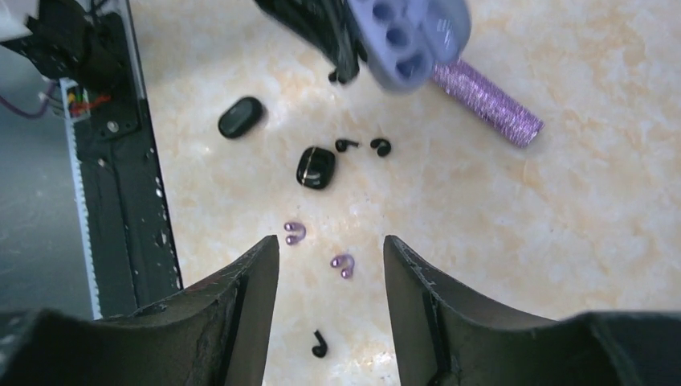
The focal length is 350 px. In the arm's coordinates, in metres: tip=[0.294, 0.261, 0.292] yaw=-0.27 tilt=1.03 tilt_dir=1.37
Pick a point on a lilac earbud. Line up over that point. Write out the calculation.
Lilac earbud: at (344, 259)
Going straight down, the gripper lands at: (361, 248)
Offset right in the picture ≈ -0.022 m
Offset up in the picture ≈ -0.012 m
Picture right, in the arm's axes = (cos(yaw), sin(yaw)) = (cos(-0.27), sin(-0.27)) = (0.964, -0.267)
Picture up, in the arm's axes = (-sin(yaw), cos(yaw)) = (0.267, 0.964)
Move = offset right × picture right + offset up × picture up = -0.022 × (0.964, -0.267) + (-0.012) × (0.267, 0.964) = (-0.024, -0.006) m
Goal = tip + move = (0.294, 0.261) + (-0.024, -0.006) = (0.270, 0.255) m
Distance to move = √((-0.024)² + (-0.006)²) = 0.025 m
Lined up before the move (within 0.02 m)? 0.025 ≥ 0.02, so no
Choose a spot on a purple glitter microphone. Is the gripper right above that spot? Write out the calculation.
Purple glitter microphone: at (464, 84)
Going straight down, the gripper lands at: (361, 248)
Offset right in the picture ≈ 0.122 m
Offset up in the picture ≈ 0.187 m
Picture right, in the arm's axes = (cos(yaw), sin(yaw)) = (cos(-0.27), sin(-0.27)) = (0.964, -0.267)
Picture up, in the arm's axes = (-sin(yaw), cos(yaw)) = (0.267, 0.964)
Move = offset right × picture right + offset up × picture up = 0.122 × (0.964, -0.267) + 0.187 × (0.267, 0.964) = (0.168, 0.148) m
Goal = tip + move = (0.294, 0.261) + (0.168, 0.148) = (0.462, 0.409) m
Distance to move = √(0.168² + 0.148²) = 0.224 m
Lined up (within 0.02 m)? 0.224 ≥ 0.02, so no
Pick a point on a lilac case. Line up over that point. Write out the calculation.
Lilac case: at (414, 31)
Going straight down, the gripper lands at: (361, 248)
Offset right in the picture ≈ 0.039 m
Offset up in the picture ≈ 0.102 m
Picture right, in the arm's axes = (cos(yaw), sin(yaw)) = (cos(-0.27), sin(-0.27)) = (0.964, -0.267)
Picture up, in the arm's axes = (-sin(yaw), cos(yaw)) = (0.267, 0.964)
Move = offset right × picture right + offset up × picture up = 0.039 × (0.964, -0.267) + 0.102 × (0.267, 0.964) = (0.065, 0.088) m
Goal = tip + move = (0.294, 0.261) + (0.065, 0.088) = (0.359, 0.349) m
Distance to move = √(0.065² + 0.088²) = 0.109 m
Lined up before the move (within 0.02 m)? 0.109 ≥ 0.02, so no
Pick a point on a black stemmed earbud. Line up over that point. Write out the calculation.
Black stemmed earbud: at (379, 144)
Going straight down, the gripper lands at: (361, 248)
Offset right in the picture ≈ 0.023 m
Offset up in the picture ≈ 0.130 m
Picture right, in the arm's axes = (cos(yaw), sin(yaw)) = (cos(-0.27), sin(-0.27)) = (0.964, -0.267)
Picture up, in the arm's axes = (-sin(yaw), cos(yaw)) = (0.267, 0.964)
Move = offset right × picture right + offset up × picture up = 0.023 × (0.964, -0.267) + 0.130 × (0.267, 0.964) = (0.057, 0.119) m
Goal = tip + move = (0.294, 0.261) + (0.057, 0.119) = (0.351, 0.380) m
Distance to move = √(0.057² + 0.119²) = 0.132 m
Lined up before the move (within 0.02 m)? 0.132 ≥ 0.02, so no
